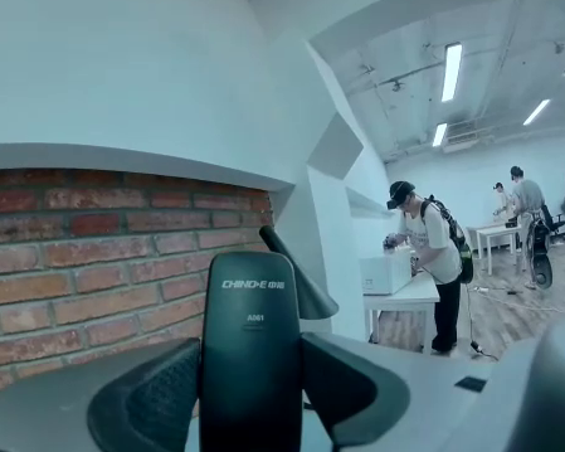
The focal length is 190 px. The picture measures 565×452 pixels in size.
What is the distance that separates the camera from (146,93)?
29.0 cm

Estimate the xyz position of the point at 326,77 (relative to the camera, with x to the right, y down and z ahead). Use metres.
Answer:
(0.196, -0.597, 0.676)

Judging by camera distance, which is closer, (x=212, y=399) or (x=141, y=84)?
(x=212, y=399)

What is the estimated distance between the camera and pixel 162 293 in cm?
37.3

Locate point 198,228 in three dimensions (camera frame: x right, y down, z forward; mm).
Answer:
(-231, 5, 490)

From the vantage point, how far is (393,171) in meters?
5.250

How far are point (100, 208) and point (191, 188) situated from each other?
248mm

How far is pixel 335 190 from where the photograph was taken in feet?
2.861

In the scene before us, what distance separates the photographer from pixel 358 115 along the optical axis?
292.2cm

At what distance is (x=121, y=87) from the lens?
0.246m

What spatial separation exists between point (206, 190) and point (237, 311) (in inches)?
20.33

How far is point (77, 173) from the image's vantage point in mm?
257

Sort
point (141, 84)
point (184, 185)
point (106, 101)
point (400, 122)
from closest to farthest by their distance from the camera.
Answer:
point (106, 101), point (141, 84), point (184, 185), point (400, 122)

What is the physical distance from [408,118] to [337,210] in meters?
3.906

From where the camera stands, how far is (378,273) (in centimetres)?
119.2

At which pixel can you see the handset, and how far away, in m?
(251,399), 0.067 m

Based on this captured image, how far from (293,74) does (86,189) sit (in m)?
0.813

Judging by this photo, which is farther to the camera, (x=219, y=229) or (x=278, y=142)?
(x=278, y=142)
